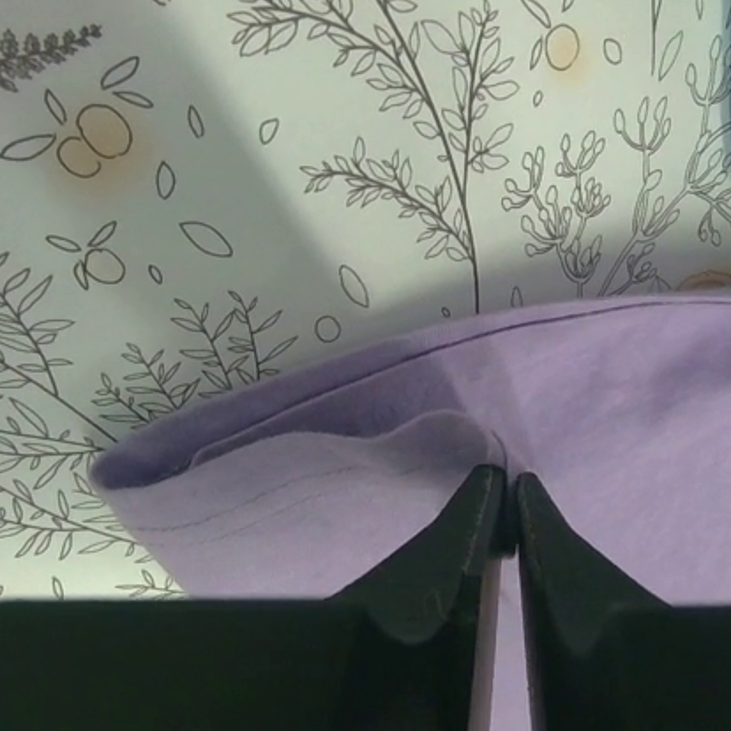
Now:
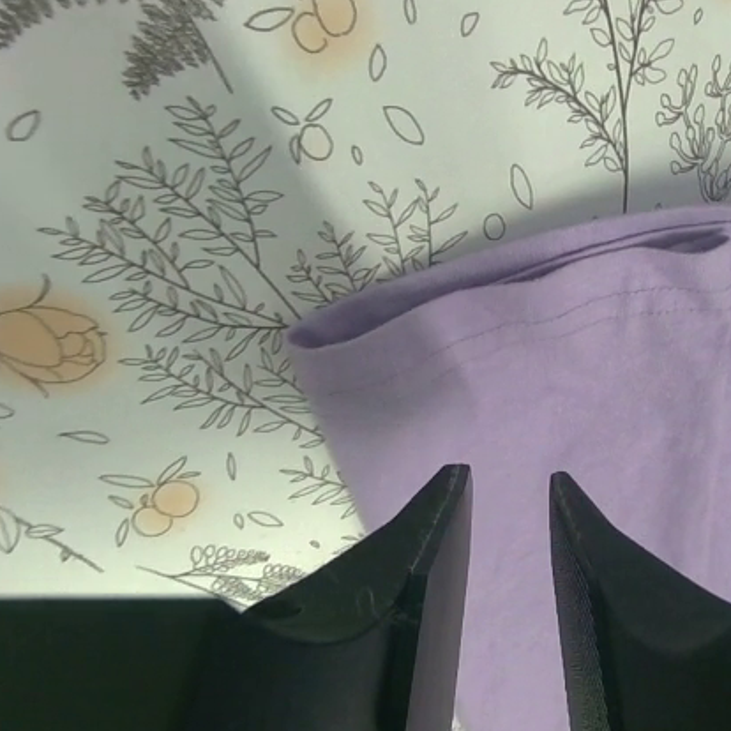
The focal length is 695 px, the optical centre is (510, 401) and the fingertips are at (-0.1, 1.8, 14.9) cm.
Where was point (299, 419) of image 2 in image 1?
[130, 536]
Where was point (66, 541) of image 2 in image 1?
out of view
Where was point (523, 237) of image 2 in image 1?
[360, 340]
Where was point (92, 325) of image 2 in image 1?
out of view
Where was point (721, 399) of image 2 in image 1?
[607, 473]
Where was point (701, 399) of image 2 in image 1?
[585, 476]
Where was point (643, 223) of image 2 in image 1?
[492, 322]
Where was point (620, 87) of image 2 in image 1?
[456, 177]
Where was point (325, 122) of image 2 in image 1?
[112, 245]
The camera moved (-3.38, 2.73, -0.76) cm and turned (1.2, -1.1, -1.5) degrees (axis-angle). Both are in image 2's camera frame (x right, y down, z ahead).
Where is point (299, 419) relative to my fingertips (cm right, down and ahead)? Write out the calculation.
Same point in image 1: (130, 536)
Lens distortion: small
Corrected for the turn = (130, 536) rotated by (-1.2, 1.1, 1.5) degrees = (142, 540)
Parallax in x = 142 - 299 = -157 px
Pixels from centre = 142 - 510 = -368 px
Depth = (focal length * move right - pixels from centre * move ahead) / parallax = (695 * (-3.38) - (-368) * (-0.76)) / (-157) = (-2349.1 - 279.68) / (-157) = -2628.78 / (-157) = 16.7 cm
Right of the camera = (x - centre x) * depth / focal length = (299 - 510) * 16.7 / 695 = -5.1 cm
Down from the camera = (y - centre y) * depth / focal length = (419 - 401) * 16.7 / 695 = 0.4 cm
Offset = (right, down, depth) - fingertips = (-5.1, 0.4, 16.7) - (-0.1, 1.8, 14.9) = (-5.0, -1.4, 1.8) cm
Would closing now pinch that exact spot? no
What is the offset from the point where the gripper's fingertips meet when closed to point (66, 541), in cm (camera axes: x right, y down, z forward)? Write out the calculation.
Same point in image 1: out of view, so can't triangulate
Depth: about 15.1 cm
Right of the camera: about -9.8 cm
Down from the camera: about 3.1 cm
Offset = (right, down, depth) - fingertips = (-9.8, 3.1, 15.1) - (-0.1, 1.8, 14.9) = (-9.7, 1.3, 0.2) cm
Would closing now pinch that exact spot? no
